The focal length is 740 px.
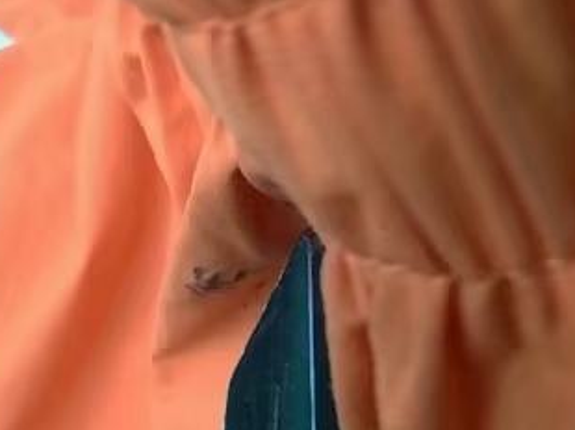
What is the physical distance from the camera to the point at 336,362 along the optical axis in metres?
0.072

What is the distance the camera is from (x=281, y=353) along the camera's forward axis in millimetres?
75

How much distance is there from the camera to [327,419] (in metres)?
0.068

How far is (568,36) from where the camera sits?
0.077m

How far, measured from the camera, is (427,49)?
0.258 feet

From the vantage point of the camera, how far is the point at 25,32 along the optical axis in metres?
0.284

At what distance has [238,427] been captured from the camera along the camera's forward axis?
74 mm
